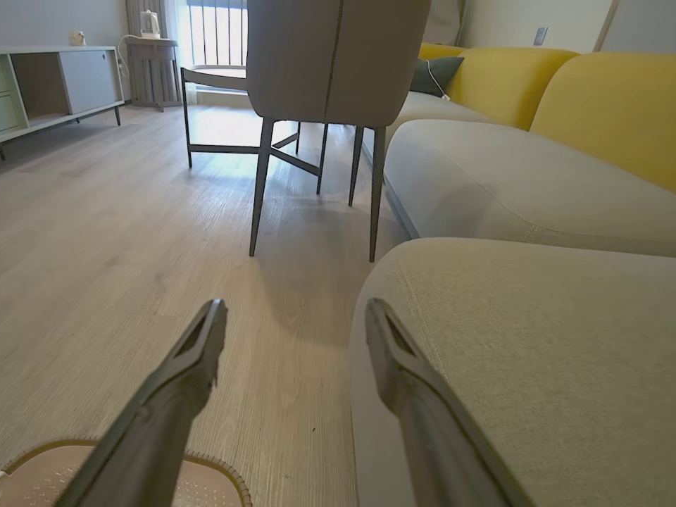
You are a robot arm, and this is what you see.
What's the camera's distance to the point at x=210, y=163 (meters)? Tell me briefly.
Estimated at 1.87 m.

Depth estimate for the point at x=247, y=162, please. I need it in meters. Tell me briefly.
About 1.92 m from the camera.

distance camera the point at x=382, y=111
I need it in meters. Tell me briefly.
Looks like 0.93 m.

Depth order question: does the point at x=203, y=22 come after the point at x=92, y=56 going away from the camera?
yes

Along the viewing direction, how far away is the point at x=4, y=121 (meters)? Tell me briefly.
Somewhere near 1.40 m.

Please report the distance between the lens and the point at x=105, y=322. I need it in meters. Tell me briefly.
The depth is 0.75 m.

